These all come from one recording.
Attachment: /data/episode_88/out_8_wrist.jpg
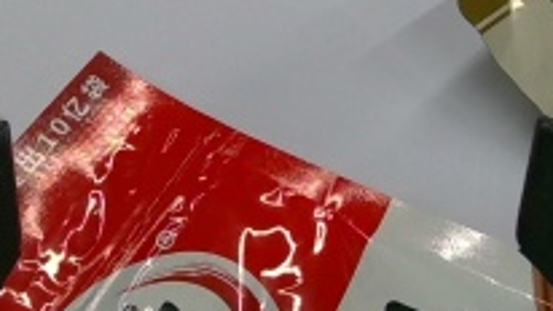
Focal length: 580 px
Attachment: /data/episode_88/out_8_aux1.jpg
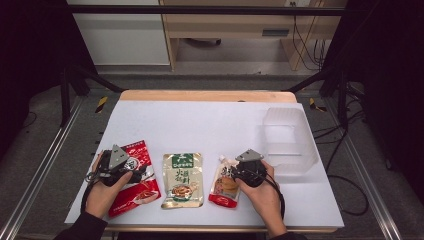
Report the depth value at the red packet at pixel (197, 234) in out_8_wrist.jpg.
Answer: About 6.3 in
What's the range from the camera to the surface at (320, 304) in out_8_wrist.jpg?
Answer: About 5.8 in
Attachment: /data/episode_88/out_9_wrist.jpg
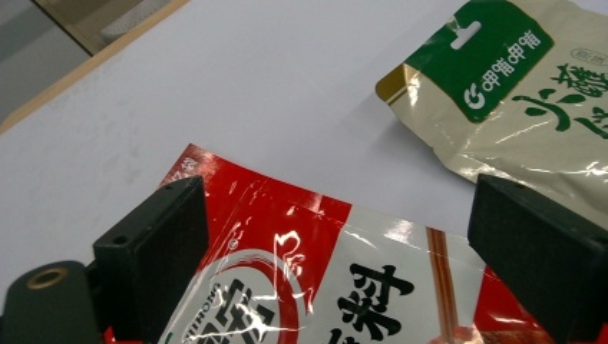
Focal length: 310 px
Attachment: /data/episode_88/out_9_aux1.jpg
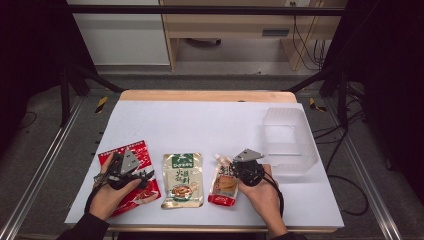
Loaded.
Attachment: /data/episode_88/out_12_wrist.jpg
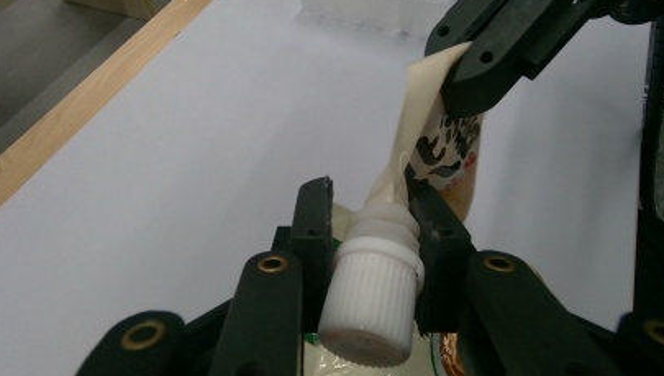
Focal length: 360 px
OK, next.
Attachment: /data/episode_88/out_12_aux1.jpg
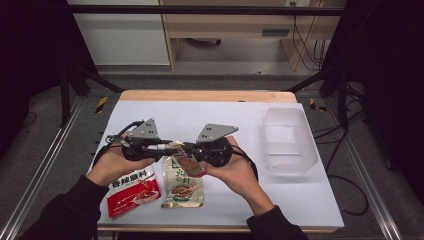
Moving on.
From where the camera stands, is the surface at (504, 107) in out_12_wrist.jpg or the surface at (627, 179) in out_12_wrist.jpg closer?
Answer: The surface at (627, 179) in out_12_wrist.jpg
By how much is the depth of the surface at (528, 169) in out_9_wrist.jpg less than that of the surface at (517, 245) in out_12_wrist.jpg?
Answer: 5.3 in
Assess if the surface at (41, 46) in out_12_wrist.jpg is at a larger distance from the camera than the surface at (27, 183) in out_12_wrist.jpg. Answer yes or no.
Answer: Yes
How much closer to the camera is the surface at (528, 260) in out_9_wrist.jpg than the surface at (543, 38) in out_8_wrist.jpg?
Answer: 3.6 in
